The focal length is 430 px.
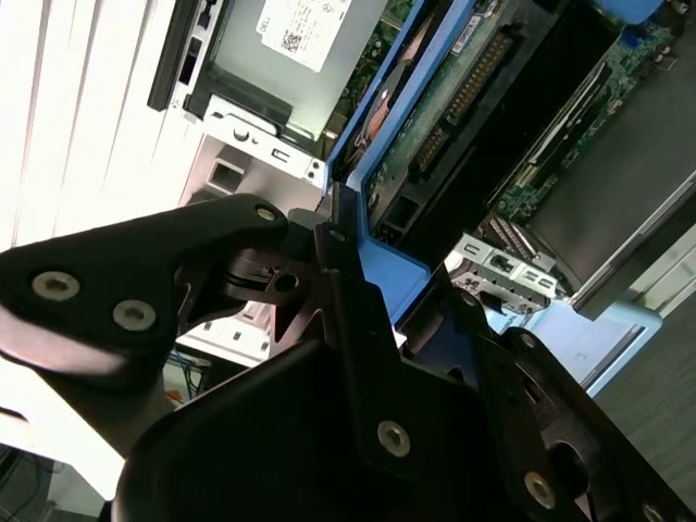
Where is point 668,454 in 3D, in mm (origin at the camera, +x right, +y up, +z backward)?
(1597, -972, -2116)

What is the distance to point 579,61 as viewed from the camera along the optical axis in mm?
109

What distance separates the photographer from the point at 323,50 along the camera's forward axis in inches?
9.91

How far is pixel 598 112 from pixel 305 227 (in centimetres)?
40.3

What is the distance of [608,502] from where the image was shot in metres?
0.083

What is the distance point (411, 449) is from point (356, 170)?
0.119 m

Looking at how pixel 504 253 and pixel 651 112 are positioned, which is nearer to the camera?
pixel 504 253

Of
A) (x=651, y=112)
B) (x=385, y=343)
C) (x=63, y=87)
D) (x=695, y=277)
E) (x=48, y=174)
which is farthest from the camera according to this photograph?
(x=695, y=277)

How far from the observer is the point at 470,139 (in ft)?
0.398

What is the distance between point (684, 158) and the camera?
30.1cm

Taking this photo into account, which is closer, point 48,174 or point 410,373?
point 410,373

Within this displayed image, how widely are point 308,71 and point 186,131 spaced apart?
22.1 centimetres

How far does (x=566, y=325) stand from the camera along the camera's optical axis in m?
0.532

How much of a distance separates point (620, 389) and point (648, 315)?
1.641m

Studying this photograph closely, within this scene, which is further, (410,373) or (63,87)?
(63,87)

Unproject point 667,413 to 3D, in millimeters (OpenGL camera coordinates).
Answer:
(1468, -712, -1950)

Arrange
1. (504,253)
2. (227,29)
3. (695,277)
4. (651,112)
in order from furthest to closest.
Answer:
(695,277)
(651,112)
(504,253)
(227,29)

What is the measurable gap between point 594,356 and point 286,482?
618mm

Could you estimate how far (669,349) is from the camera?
5.726ft

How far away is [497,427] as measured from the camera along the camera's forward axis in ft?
0.253

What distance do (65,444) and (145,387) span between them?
0.053ft

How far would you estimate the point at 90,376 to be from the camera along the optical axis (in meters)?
0.064

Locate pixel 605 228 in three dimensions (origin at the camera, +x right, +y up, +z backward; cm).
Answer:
(20.8, 2.4, -34.3)
